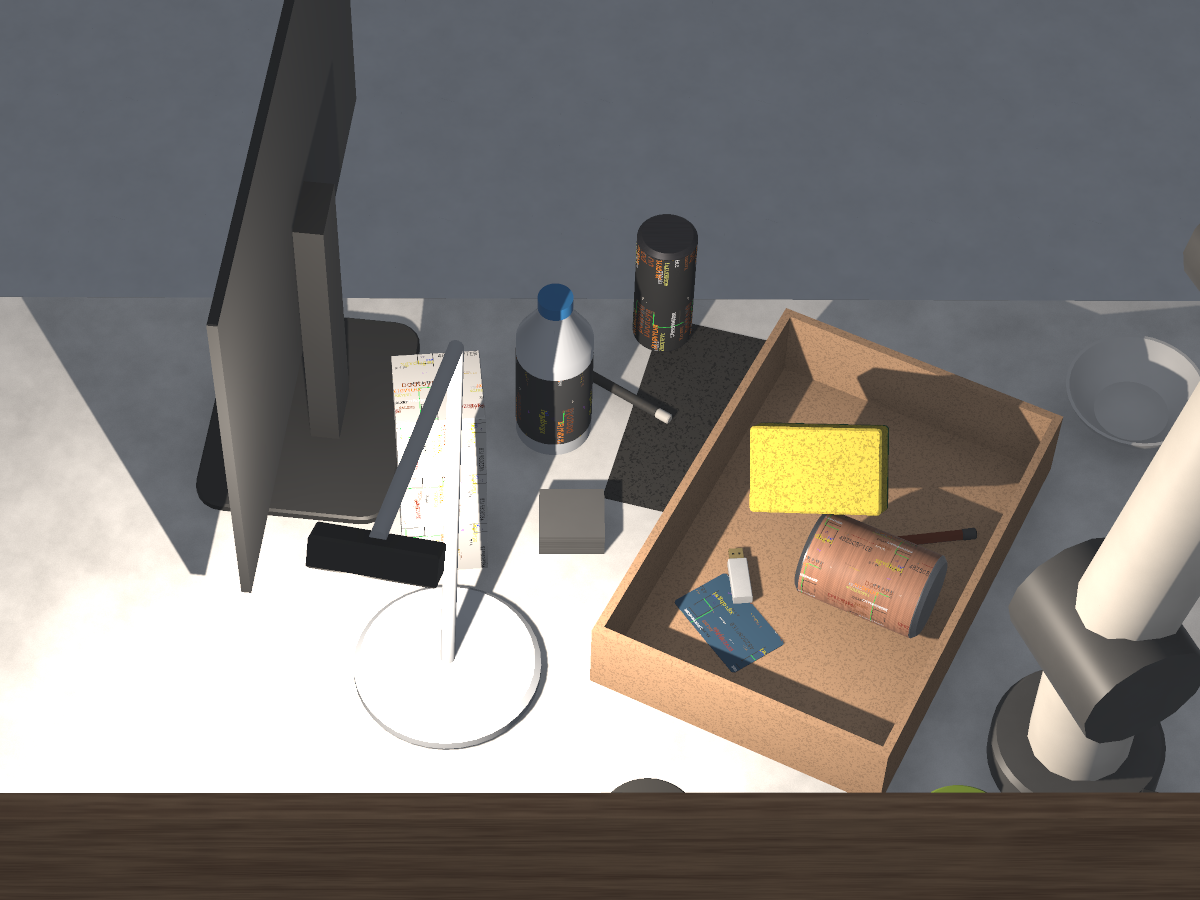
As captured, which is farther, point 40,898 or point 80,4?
point 80,4

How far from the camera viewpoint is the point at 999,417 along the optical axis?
2.572m

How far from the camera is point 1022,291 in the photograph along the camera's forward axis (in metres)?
3.727

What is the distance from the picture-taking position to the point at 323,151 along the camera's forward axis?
2.515 m

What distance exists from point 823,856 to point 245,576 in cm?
55.7

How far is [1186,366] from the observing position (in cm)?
263.8

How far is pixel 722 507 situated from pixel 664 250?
0.745 ft

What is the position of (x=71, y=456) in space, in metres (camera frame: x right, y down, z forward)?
(-0.459, 0.006, 2.589)

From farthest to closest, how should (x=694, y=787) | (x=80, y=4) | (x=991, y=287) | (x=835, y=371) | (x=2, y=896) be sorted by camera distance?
1. (x=80, y=4)
2. (x=991, y=287)
3. (x=835, y=371)
4. (x=694, y=787)
5. (x=2, y=896)

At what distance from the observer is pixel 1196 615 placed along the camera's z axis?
2.515 metres

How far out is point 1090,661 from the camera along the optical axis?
7.317 feet

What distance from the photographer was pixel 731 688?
237.2 centimetres

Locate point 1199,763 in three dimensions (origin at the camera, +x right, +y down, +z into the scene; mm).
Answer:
(488, 255, 2428)

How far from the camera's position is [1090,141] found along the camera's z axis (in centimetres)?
388.2

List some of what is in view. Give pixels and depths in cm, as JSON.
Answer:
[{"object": "can", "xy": [870, 574], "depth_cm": 244.7}, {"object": "bowl", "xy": [1131, 388], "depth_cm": 265.5}]

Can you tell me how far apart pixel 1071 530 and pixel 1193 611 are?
12.6cm

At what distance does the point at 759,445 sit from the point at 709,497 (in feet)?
0.397

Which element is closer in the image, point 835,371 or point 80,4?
point 835,371
